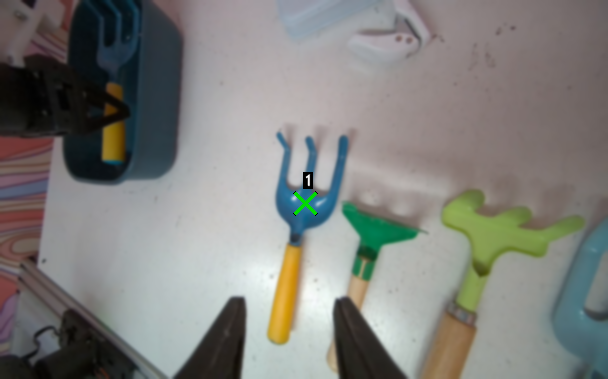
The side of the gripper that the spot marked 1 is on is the right.
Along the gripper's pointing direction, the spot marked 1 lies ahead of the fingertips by 14.0 cm.
